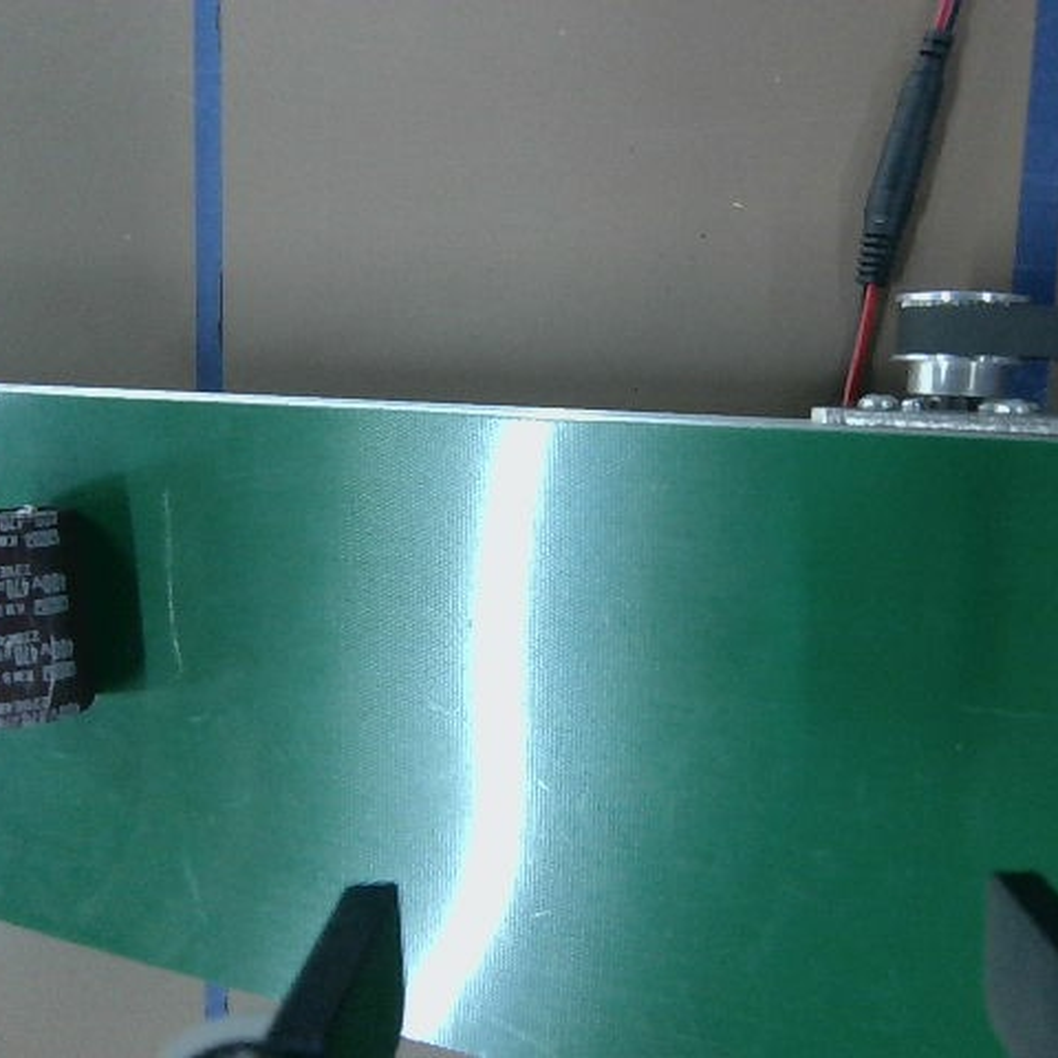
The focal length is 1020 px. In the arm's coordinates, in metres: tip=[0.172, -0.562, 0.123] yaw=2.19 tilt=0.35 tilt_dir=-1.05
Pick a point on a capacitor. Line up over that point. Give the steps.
Capacitor: at (20, 673)
Where the gripper would land: (760, 796)
Offset right in the picture: about -0.179 m
Offset up in the picture: about 0.021 m
Picture right, in the arm's axes = (cos(yaw), sin(yaw)) = (cos(2.19), sin(2.19)) = (-0.580, 0.814)
Picture up, in the arm's axes = (-sin(yaw), cos(yaw)) = (-0.814, -0.580)
Move = offset right * picture right + offset up * picture up = -0.179 * (-0.580, 0.814) + 0.021 * (-0.814, -0.580) = (0.087, -0.158) m
Target = tip + move = (0.172, -0.562) + (0.087, -0.158) = (0.259, -0.720) m
Length of the move = sqrt(0.087^2 + (-0.158)^2) = 0.180 m
Lined up before the move (within 0.02 m)? 0.180 >= 0.02, so no
